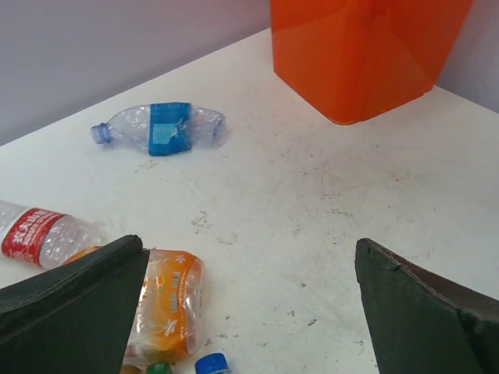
A gripper heading camera-right to come level with the orange bottle @ 168,301 halts here. Which error is this, overshot or stopped short? Format: JSON -> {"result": "overshot"}
Which half of the picture would contain the orange bottle @ 168,301, right or left, after a flip that keeps the top and bottom edges where they are? Format: JSON -> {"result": "right"}
